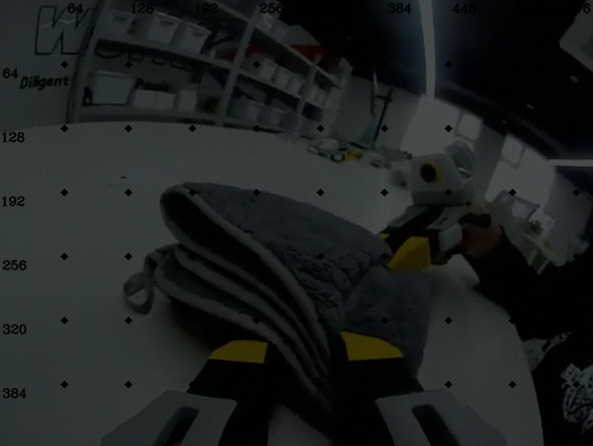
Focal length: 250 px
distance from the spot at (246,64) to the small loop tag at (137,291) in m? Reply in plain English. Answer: approx 3.2 m
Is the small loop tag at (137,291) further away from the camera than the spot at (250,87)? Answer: no
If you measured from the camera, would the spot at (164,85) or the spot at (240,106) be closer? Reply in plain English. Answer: It looks like the spot at (164,85) is nearer.
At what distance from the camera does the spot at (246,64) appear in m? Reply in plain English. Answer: I'd say 2.6 m.
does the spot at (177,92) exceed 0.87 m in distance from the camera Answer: yes
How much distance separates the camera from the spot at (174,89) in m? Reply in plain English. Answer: About 2.3 m from the camera.
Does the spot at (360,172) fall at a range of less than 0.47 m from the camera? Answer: no
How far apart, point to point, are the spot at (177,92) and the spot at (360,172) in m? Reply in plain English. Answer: 2.1 m or so.
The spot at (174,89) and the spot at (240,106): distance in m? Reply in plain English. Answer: Close to 0.9 m.
